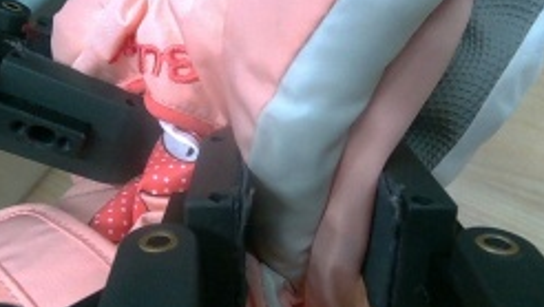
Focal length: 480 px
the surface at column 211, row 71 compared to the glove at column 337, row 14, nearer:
The glove at column 337, row 14
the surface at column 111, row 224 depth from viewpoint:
94 mm
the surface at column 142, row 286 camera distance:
57 mm
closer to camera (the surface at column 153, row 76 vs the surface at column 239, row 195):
The surface at column 239, row 195
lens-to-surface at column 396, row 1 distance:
64 mm
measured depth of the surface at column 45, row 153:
90 mm
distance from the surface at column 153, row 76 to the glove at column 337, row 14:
52 mm
